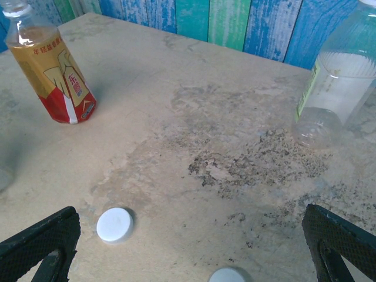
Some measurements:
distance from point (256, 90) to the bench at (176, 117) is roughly 0.16 m
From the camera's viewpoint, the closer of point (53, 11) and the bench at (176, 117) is the bench at (176, 117).
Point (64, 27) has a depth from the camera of 0.64 m.
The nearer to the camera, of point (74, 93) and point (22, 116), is point (74, 93).
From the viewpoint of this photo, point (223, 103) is 0.40 m away.
